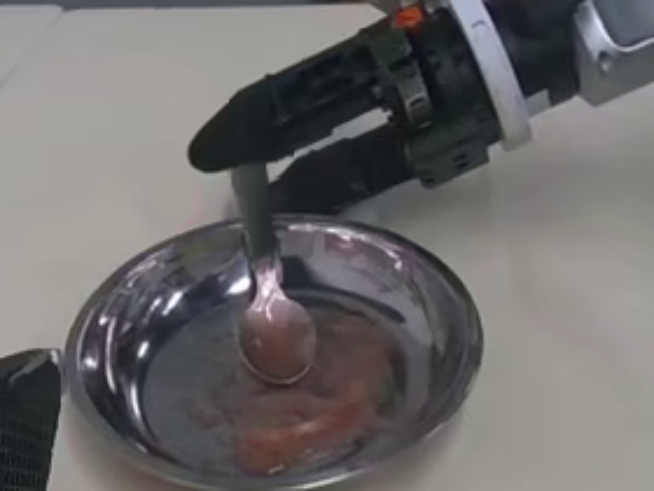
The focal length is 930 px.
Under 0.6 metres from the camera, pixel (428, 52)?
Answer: yes
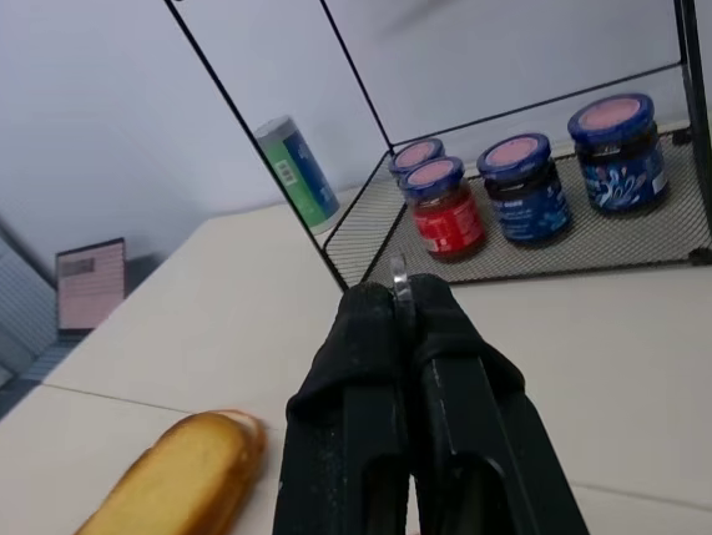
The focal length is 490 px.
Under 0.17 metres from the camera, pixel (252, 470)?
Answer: no
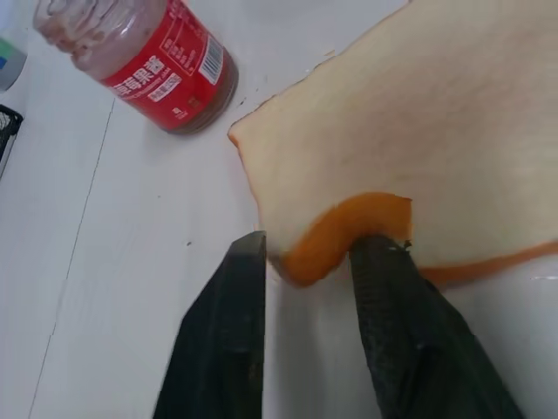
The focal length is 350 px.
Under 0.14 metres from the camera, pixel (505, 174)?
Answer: yes
